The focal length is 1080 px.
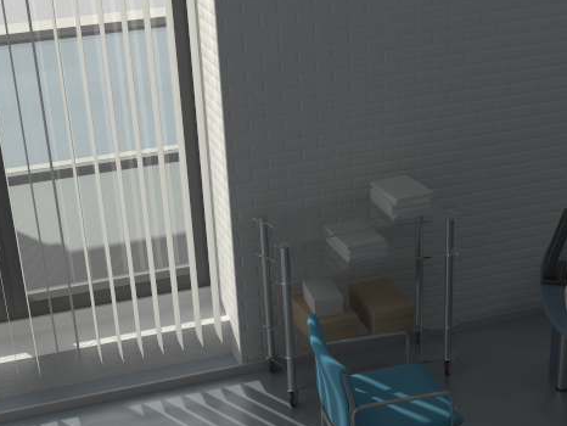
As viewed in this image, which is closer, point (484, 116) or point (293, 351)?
point (293, 351)

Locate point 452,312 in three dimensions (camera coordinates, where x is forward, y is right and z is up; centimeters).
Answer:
(513, 80, -47)

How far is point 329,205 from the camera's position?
207 inches

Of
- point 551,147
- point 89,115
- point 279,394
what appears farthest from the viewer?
point 551,147

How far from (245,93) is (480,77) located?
46.3 inches

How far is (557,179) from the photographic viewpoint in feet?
18.4

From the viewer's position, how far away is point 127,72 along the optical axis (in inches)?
210

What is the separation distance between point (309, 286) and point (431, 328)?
2.02ft

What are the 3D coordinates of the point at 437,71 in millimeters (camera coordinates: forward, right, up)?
(5183, 730, 669)

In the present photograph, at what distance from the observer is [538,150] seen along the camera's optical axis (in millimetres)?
5506

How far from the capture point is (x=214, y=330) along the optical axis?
5.51 m

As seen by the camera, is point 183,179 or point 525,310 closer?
point 183,179

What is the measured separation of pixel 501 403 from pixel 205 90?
204cm

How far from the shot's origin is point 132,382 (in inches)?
211

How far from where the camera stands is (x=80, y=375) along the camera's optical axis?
537 cm

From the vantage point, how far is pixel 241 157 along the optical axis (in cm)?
502

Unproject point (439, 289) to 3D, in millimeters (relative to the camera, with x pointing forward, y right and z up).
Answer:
(5611, 814, -397)

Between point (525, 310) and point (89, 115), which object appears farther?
point (525, 310)

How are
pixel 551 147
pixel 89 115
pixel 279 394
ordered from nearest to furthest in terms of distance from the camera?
pixel 89 115
pixel 279 394
pixel 551 147

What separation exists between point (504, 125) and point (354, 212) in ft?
3.08

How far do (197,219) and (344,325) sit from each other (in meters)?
1.09

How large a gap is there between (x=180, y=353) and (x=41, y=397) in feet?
2.39

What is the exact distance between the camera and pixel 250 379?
533 centimetres
